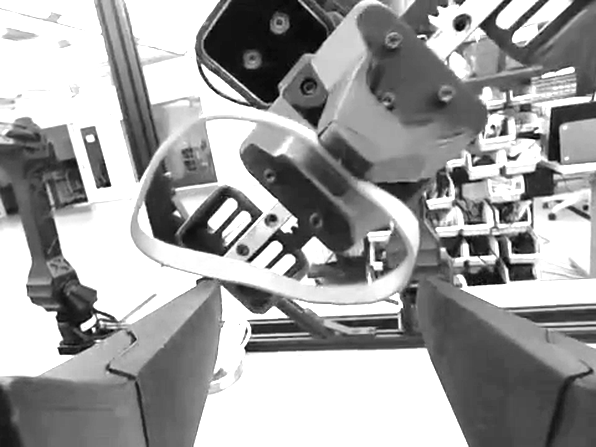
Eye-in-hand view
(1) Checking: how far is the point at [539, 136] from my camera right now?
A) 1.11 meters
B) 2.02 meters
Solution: B
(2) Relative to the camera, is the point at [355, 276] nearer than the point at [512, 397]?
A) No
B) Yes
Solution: A
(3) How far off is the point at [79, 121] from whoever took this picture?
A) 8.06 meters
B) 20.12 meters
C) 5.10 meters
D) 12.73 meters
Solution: C
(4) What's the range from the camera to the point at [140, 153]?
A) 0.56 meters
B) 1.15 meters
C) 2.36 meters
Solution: A
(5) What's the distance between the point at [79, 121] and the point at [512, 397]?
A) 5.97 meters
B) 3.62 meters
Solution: A
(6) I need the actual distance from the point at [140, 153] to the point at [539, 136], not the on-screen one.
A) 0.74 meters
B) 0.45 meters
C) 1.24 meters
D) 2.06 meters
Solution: D
